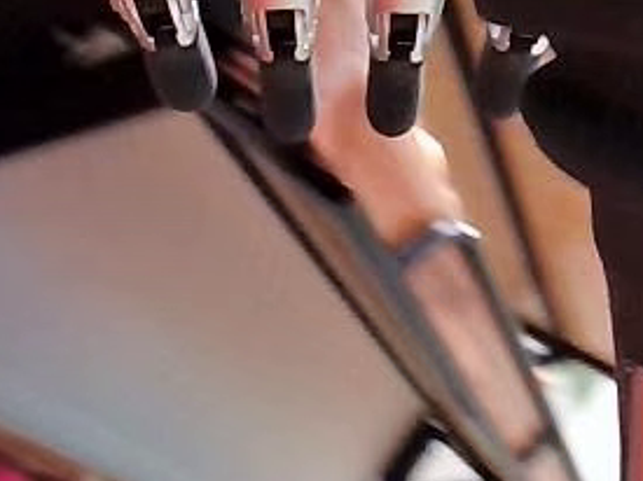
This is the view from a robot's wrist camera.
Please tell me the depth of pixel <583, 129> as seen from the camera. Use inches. 2.6 in
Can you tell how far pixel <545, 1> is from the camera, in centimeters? 6.1 cm
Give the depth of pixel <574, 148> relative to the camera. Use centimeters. 6.7 cm
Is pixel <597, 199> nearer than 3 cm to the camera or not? No
